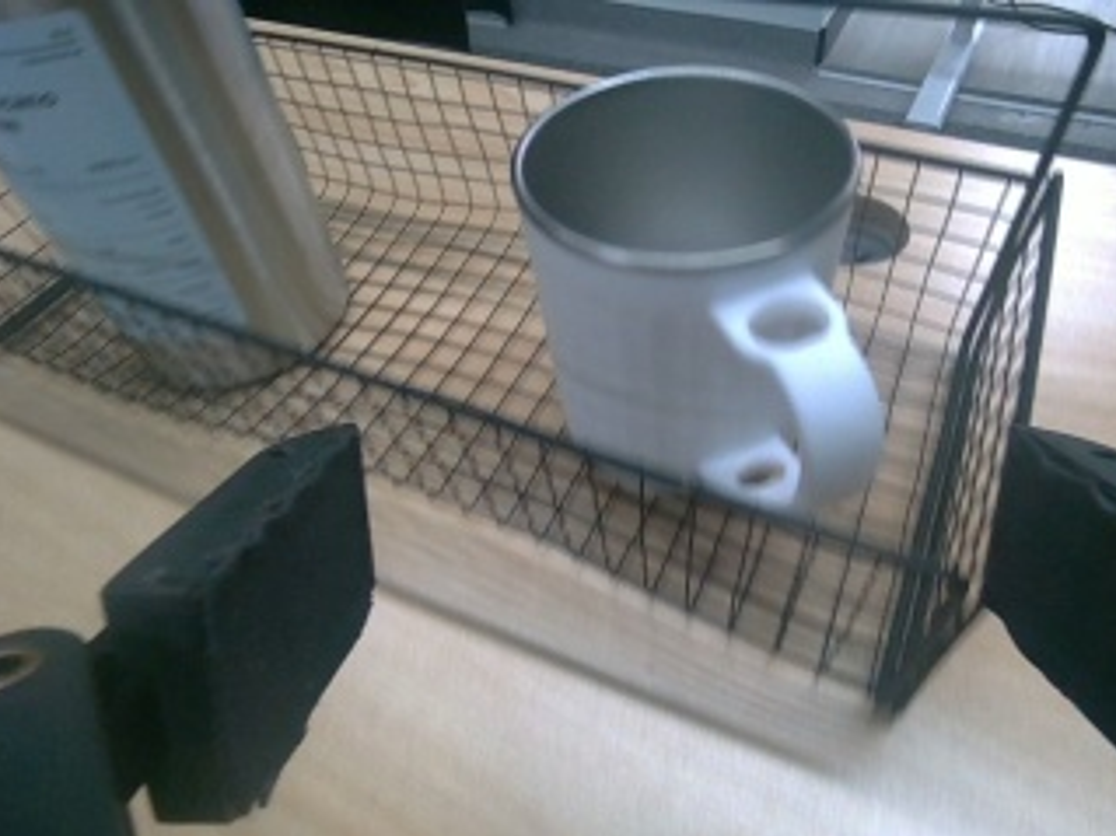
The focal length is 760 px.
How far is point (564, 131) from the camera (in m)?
0.20
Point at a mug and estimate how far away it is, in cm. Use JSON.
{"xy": [687, 169], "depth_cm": 21.9}
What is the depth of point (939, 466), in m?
0.24
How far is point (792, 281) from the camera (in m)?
0.17
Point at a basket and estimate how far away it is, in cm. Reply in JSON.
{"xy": [841, 585], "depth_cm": 22.2}
